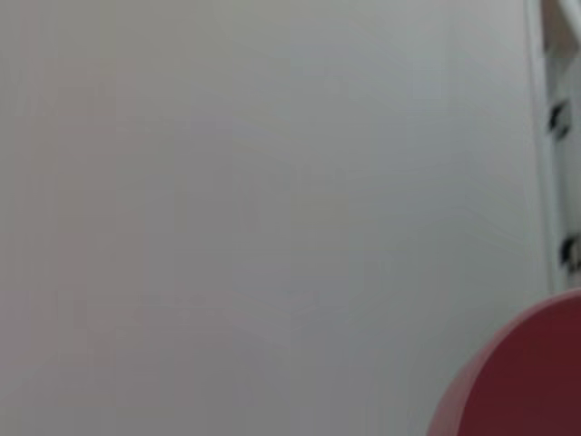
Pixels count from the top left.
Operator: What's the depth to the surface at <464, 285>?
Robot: 0.839 meters
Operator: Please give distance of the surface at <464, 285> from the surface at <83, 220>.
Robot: 0.625 meters
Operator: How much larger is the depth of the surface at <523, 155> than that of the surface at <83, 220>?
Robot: 0.778 meters
